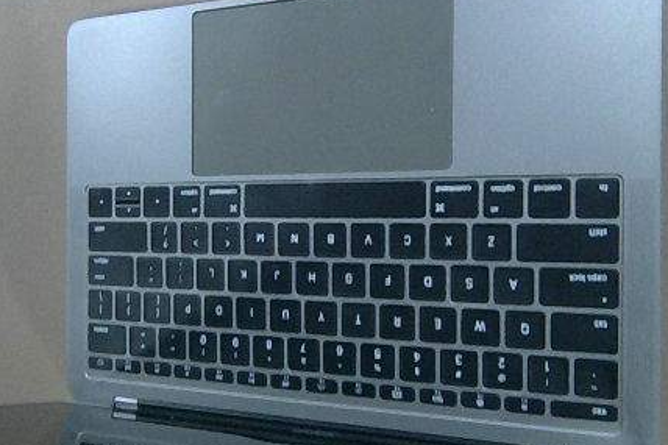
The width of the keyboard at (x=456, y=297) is ten centimetres.
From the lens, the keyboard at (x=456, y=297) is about thirty-two centimetres away.
